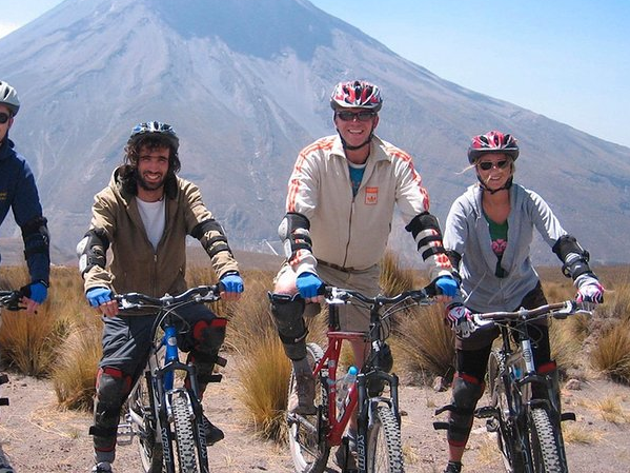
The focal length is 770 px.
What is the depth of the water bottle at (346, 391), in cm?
440.2
